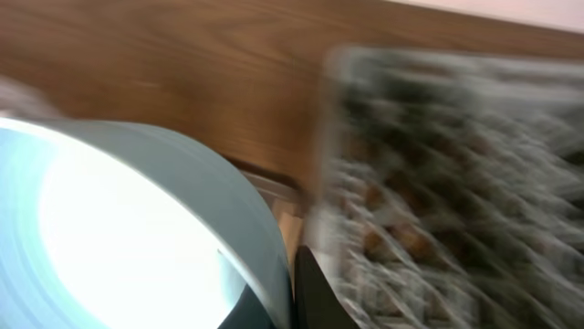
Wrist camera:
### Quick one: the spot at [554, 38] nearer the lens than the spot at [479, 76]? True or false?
false

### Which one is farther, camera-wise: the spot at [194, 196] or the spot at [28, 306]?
spot at [28, 306]

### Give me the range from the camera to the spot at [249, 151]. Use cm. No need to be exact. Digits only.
38

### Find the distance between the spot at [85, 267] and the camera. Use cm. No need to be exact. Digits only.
11

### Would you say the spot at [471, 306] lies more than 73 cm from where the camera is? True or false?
false

